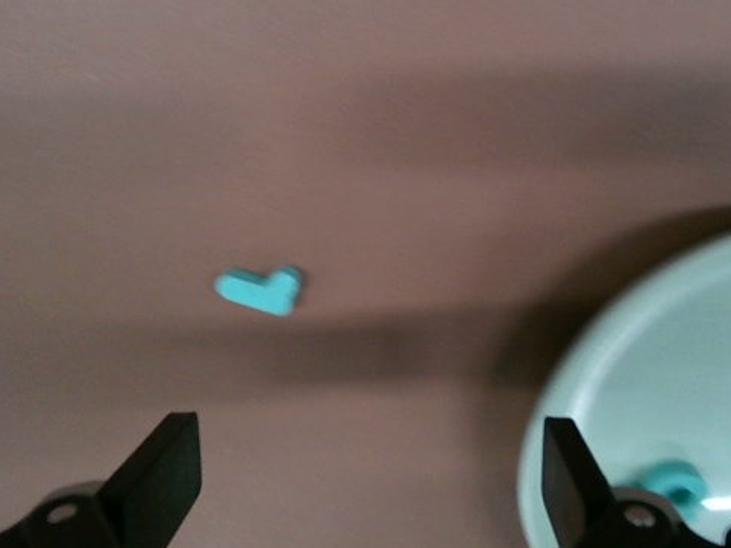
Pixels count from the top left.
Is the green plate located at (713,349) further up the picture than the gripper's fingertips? Yes.
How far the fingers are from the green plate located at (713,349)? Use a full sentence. The Euclidean distance from the gripper fingertips to the green plate located at (713,349) is 13.0 centimeters.
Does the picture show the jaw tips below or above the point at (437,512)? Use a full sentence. The jaw tips appear above the point at (437,512) in the picture.
